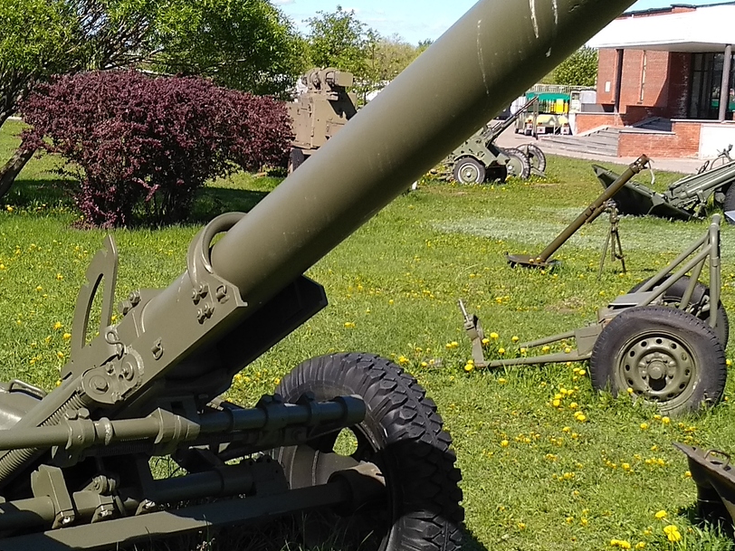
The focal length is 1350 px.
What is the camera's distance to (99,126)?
1564 cm

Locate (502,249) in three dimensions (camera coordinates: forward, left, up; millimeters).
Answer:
(15619, -1575, 303)

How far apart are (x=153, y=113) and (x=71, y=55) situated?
2333mm

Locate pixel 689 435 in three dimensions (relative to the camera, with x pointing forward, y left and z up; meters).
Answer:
(7.48, -1.81, -0.90)

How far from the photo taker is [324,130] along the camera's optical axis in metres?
22.3

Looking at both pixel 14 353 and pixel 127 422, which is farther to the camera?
pixel 14 353

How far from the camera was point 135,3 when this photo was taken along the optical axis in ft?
56.7

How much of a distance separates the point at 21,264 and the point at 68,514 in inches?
350

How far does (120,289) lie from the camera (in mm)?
12035

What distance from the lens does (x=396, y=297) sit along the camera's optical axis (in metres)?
12.0

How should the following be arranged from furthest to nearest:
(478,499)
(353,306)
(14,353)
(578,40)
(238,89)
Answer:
(238,89) → (353,306) → (14,353) → (478,499) → (578,40)

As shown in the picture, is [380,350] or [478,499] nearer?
[478,499]

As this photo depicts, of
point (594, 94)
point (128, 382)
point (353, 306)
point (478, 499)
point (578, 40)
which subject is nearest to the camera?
point (578, 40)

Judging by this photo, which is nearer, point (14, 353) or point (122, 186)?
point (14, 353)

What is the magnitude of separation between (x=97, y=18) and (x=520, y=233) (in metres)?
6.19

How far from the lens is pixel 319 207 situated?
3430 millimetres

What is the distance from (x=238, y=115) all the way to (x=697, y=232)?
6315 millimetres

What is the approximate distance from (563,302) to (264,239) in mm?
8704

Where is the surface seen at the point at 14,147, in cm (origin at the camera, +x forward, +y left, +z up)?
(2731, 705, 256)

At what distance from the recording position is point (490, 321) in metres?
10.9

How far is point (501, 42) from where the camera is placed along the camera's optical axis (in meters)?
2.96

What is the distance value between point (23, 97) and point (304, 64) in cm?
1220

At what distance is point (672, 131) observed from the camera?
37954mm
